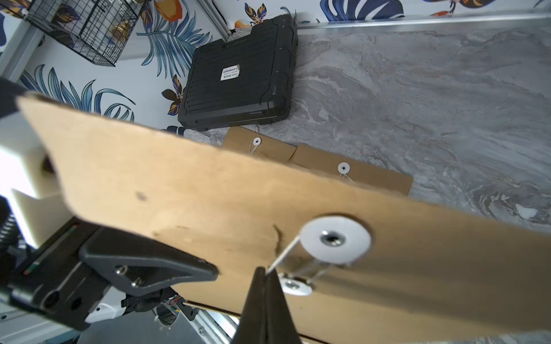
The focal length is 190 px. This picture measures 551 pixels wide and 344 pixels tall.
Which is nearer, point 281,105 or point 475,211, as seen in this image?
point 475,211

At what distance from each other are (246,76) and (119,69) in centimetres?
36.2

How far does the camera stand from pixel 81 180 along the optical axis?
0.07m

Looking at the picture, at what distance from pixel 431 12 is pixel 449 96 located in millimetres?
217

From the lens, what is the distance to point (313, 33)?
0.57 meters

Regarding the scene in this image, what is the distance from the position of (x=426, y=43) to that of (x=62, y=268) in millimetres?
637

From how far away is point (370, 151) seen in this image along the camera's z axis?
406 mm

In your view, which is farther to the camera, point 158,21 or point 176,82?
point 176,82

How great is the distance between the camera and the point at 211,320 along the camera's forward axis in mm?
452

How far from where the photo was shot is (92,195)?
81 millimetres

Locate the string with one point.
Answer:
(282, 252)

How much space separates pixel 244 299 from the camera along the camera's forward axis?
17.0cm

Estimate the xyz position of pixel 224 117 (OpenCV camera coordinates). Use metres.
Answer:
(-0.119, -0.134, 0.544)

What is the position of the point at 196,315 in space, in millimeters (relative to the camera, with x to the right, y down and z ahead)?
(-172, 336, 469)

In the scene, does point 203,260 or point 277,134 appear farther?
point 277,134

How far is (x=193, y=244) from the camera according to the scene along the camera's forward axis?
11.1 centimetres

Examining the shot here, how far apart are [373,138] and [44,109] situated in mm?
462

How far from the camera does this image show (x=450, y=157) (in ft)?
1.13
